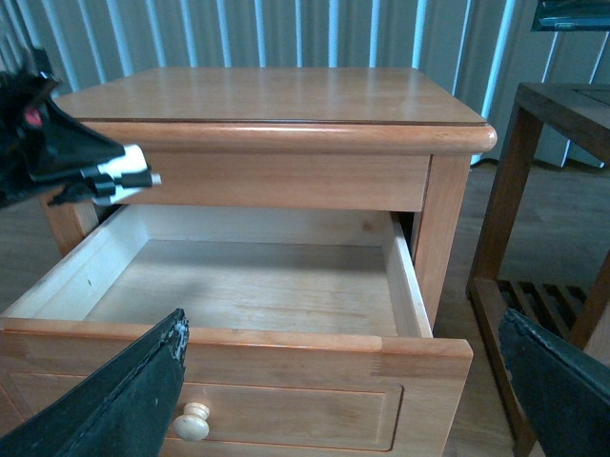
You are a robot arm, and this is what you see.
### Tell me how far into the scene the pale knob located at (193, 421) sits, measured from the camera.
~10.3 in.

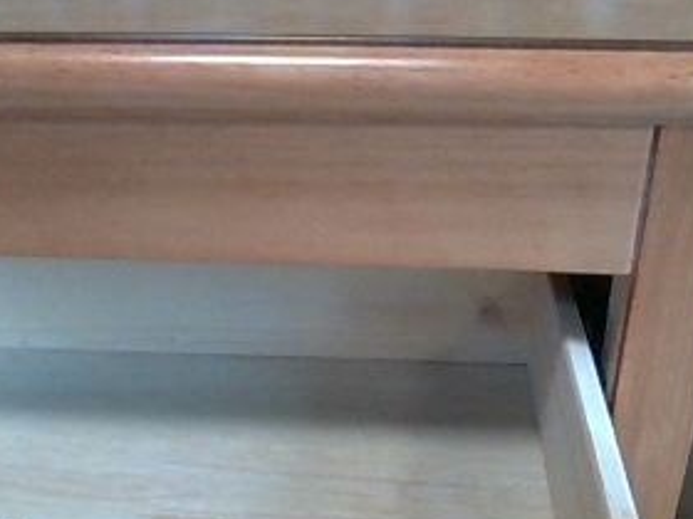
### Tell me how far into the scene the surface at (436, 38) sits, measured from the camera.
~13.9 in.

